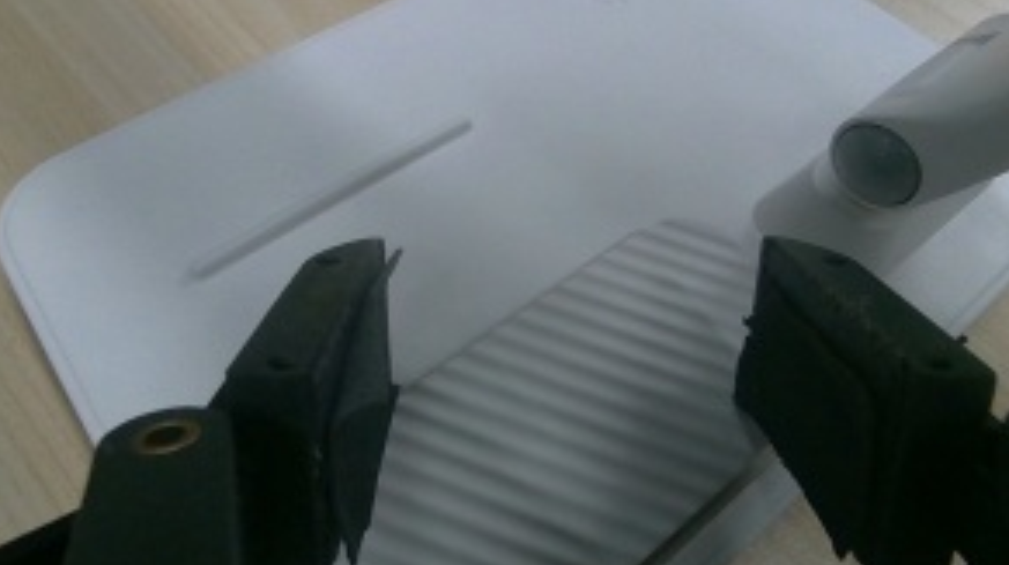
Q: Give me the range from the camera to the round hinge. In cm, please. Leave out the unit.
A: 11.1
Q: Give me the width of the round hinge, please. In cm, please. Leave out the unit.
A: 1.4
